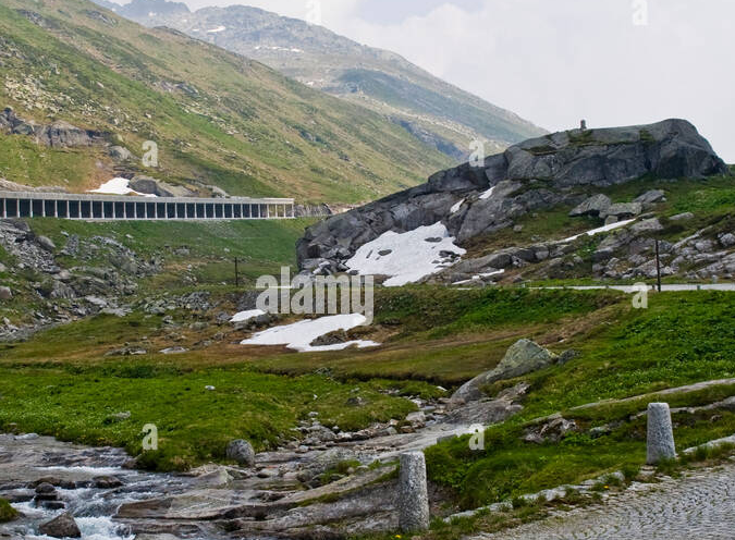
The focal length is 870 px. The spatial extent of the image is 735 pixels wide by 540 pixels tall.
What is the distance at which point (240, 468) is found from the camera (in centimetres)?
3672

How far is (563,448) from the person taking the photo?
26.6 m

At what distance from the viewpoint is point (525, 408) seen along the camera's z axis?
3885cm

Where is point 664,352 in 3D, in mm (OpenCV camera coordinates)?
(14184, 4010, 42164)

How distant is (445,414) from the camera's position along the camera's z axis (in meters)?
45.5

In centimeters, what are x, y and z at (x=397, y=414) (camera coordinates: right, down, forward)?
(164, 782, 4636)

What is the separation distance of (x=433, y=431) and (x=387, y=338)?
37074 millimetres

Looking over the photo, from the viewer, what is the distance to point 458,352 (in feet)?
208

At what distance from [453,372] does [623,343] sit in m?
13.0

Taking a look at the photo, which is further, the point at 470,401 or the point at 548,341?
the point at 548,341

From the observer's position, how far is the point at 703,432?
86.9 feet

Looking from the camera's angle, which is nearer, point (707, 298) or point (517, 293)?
point (707, 298)

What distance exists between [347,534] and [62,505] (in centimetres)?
1340

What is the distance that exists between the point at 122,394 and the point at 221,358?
65.8ft

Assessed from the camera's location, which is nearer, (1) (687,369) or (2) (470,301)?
(1) (687,369)

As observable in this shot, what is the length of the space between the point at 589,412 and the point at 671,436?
18.4 ft

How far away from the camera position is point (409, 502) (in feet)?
63.3

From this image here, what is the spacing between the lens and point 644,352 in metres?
43.1

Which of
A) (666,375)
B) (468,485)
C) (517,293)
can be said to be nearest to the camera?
(468,485)

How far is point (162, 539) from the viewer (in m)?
24.8

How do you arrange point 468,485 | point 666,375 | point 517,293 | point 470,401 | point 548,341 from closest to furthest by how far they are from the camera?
point 468,485 < point 666,375 < point 470,401 < point 548,341 < point 517,293

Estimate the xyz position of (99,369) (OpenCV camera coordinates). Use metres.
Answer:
(-22.73, 8.46, 71.77)

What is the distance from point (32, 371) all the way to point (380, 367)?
3183 centimetres
